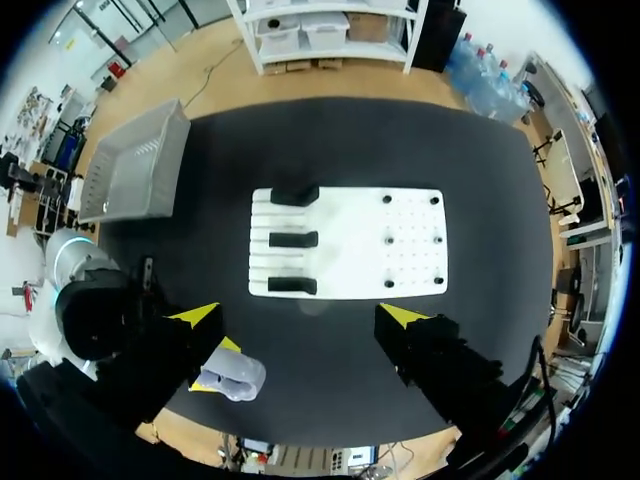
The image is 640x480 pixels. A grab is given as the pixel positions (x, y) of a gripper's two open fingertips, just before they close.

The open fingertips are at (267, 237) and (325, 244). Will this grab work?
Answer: Yes

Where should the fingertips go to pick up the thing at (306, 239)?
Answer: [[295, 226], [295, 255]]

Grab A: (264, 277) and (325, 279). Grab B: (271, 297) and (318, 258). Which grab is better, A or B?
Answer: A

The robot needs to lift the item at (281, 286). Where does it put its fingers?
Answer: [[294, 268], [294, 298]]

